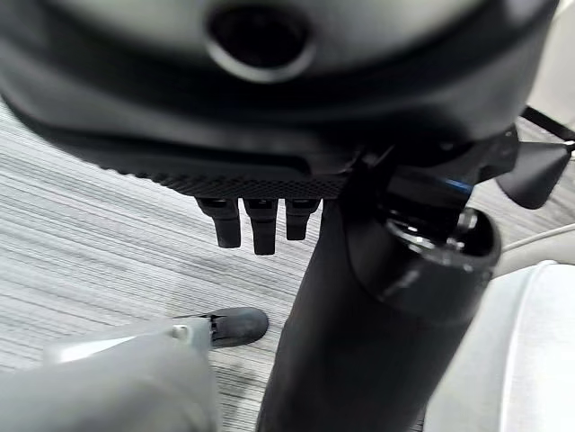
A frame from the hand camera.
Need depth of the spot at (x=490, y=208) from the camera.

76 cm.

Could you figure out which of the spot at (x=484, y=167) and the spot at (x=62, y=300) is farther away?

The spot at (x=62, y=300).

Depth reading at the spot at (x=533, y=405)?

30 cm.

Camera distance of the spot at (x=169, y=316)?

52 cm.

